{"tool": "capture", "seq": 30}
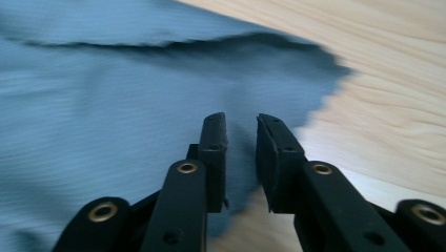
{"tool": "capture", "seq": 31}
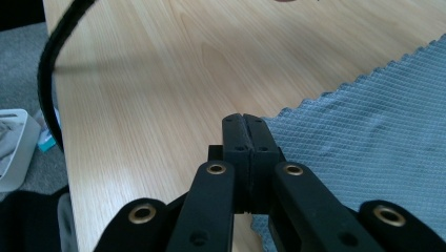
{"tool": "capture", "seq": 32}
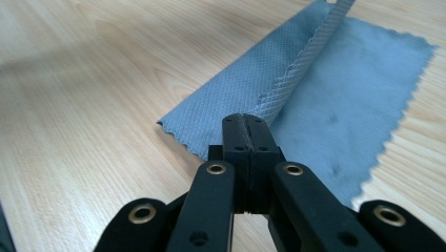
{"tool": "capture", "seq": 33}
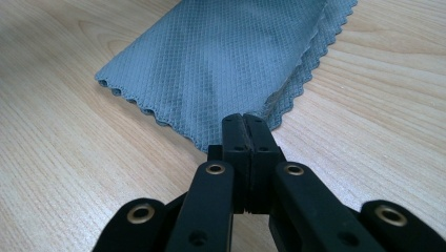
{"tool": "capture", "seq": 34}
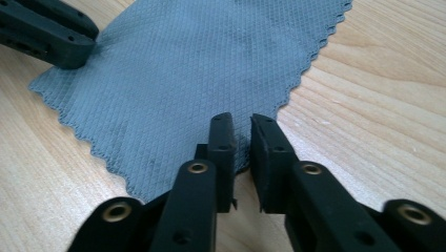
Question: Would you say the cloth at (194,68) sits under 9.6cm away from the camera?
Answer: no

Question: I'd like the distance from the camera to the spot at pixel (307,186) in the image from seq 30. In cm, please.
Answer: 6.5cm

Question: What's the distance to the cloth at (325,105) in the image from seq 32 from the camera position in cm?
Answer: 18.4cm

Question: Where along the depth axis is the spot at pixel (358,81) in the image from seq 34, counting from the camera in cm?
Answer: 12.8cm

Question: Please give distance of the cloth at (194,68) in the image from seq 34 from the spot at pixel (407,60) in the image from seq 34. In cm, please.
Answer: 12.5cm

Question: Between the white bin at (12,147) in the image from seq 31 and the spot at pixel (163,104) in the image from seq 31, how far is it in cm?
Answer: 100.8cm

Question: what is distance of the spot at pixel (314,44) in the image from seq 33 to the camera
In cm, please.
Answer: 15.6cm

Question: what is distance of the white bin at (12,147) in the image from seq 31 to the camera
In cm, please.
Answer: 85.9cm

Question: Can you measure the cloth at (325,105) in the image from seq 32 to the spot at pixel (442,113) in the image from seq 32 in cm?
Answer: 8.9cm

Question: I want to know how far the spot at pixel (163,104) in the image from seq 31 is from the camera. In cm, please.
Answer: 19.0cm

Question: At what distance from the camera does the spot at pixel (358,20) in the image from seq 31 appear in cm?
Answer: 27.1cm

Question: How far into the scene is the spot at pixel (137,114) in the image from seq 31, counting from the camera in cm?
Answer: 18.3cm

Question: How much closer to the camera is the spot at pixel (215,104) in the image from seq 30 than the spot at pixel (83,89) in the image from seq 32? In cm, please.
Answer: 9.7cm

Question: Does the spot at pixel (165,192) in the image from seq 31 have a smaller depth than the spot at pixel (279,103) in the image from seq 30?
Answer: no

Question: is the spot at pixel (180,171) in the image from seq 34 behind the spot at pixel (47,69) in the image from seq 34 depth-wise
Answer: no

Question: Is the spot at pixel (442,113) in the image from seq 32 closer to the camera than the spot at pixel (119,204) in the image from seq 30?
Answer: no

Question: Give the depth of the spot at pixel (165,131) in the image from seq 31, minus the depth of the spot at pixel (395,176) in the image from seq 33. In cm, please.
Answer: 6.9cm

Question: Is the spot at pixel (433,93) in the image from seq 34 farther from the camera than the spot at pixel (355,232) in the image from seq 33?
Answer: yes

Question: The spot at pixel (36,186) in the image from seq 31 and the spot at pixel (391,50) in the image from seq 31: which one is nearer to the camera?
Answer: the spot at pixel (391,50) in the image from seq 31

